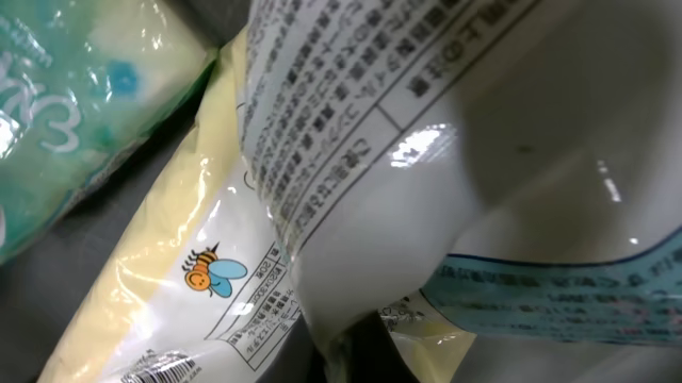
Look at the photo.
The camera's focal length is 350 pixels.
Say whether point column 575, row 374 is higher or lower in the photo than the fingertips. lower
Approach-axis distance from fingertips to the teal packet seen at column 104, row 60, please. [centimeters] 2.5 cm
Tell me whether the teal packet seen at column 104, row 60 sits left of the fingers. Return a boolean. true
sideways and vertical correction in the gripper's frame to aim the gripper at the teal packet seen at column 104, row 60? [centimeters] left 6.1 cm, then up 6.4 cm
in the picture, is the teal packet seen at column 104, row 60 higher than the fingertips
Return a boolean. true
